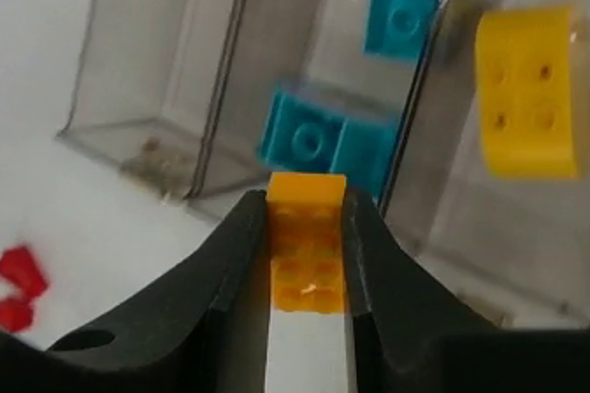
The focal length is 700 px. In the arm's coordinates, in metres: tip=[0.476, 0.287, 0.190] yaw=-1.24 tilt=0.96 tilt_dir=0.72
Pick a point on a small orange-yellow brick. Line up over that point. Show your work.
Small orange-yellow brick: pixel (306, 246)
Where the gripper would land: (309, 203)
Error right in the image ≈ 0.000 m
Error up in the image ≈ -0.009 m
Image right, in the arm's axes = (cos(yaw), sin(yaw)) = (cos(-1.24), sin(-1.24)) = (0.325, -0.946)
Image up, in the arm's axes = (-sin(yaw), cos(yaw)) = (0.946, 0.325)
Move = error right × image right + error up × image up = 0.000 × (0.325, -0.946) + (-0.009) × (0.946, 0.325) = (-0.009, -0.003) m
Goal = tip + move = (0.476, 0.287) + (-0.009, -0.003) = (0.467, 0.284) m
Length of the move = √((-0.009)² + (-0.003)²) = 0.009 m
Lined up before the move (within 0.02 m)? 0.009 < 0.02, so yes
